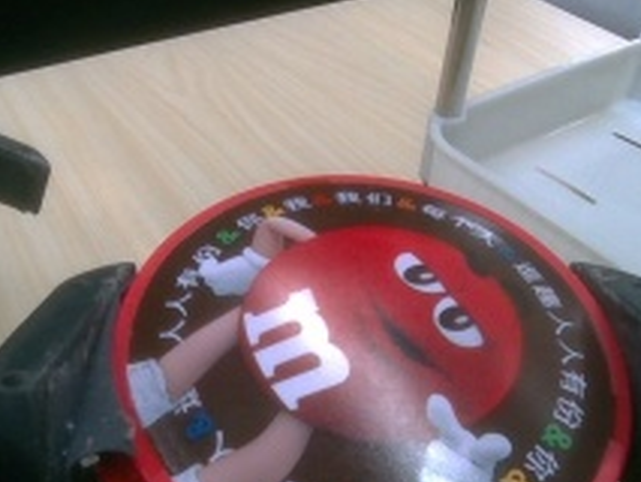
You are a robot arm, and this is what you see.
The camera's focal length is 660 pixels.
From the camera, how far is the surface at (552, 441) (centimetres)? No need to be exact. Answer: 8 cm
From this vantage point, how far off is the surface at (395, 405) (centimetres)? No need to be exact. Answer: 8 cm
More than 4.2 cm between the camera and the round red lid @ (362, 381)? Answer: Yes
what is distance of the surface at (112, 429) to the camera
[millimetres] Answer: 71 mm
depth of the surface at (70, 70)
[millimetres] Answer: 464 mm
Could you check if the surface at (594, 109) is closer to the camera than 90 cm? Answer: Yes
